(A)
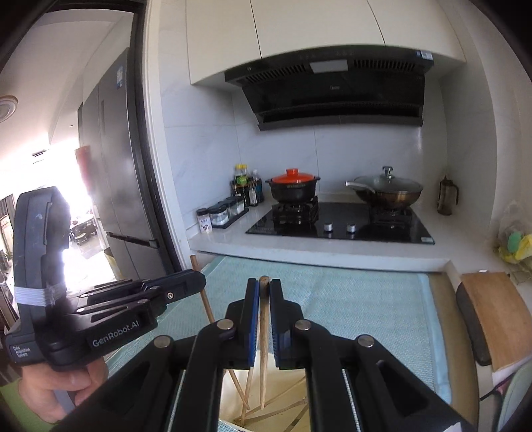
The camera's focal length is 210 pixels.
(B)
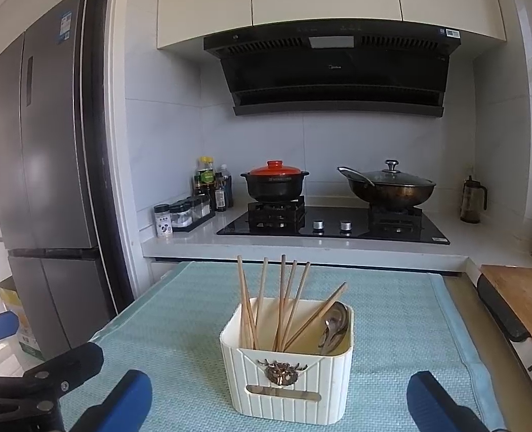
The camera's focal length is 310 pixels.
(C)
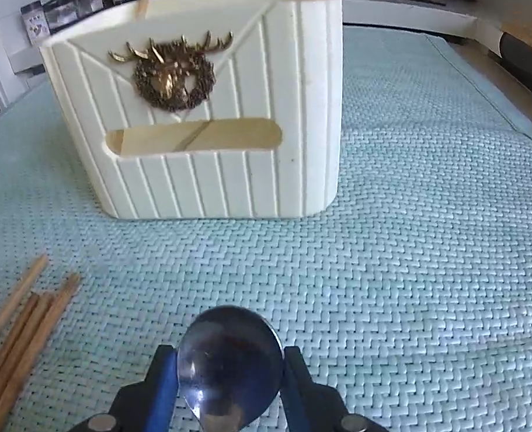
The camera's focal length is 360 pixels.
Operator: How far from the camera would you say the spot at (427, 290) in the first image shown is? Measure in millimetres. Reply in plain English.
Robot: Along the camera's viewing axis, the spot at (427, 290) in the first image shown is 429 mm out.
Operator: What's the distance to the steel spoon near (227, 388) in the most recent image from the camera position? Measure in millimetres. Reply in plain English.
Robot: The estimated depth of the steel spoon near (227, 388) in the most recent image from the camera is 95 mm.
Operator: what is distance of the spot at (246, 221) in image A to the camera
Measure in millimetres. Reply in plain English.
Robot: Measured from the camera, the spot at (246, 221) in image A is 973 mm away.
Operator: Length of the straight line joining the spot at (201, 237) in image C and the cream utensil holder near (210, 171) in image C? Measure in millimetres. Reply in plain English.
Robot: As the crow flies, the spot at (201, 237) in image C to the cream utensil holder near (210, 171) in image C is 39 mm.
